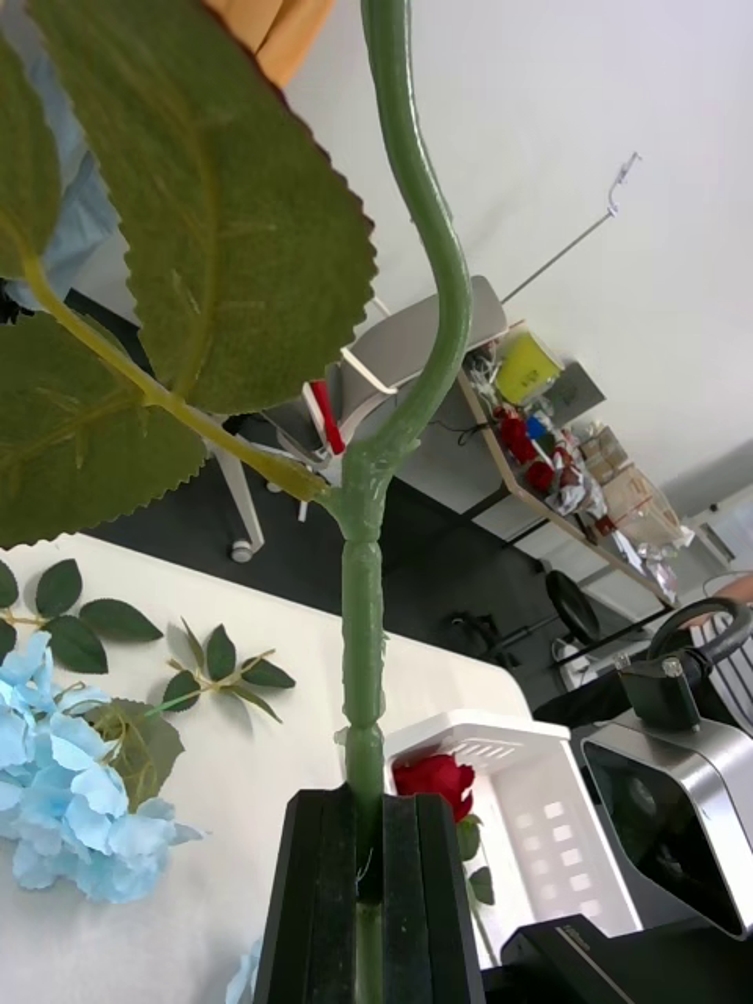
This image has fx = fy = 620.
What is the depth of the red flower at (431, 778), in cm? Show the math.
Real size ≈ 6.7 cm
Endpoints: (407, 766), (470, 797)
Apparent size = √((470 − 407)² + (797 − 766)²) = 70 px
Distance = focal length × real size ÷ apparent size = 620 × 6.7 ÷ 70 = 59.3 cm
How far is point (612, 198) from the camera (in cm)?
176.4
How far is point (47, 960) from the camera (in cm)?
34.1
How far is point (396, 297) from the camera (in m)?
2.165
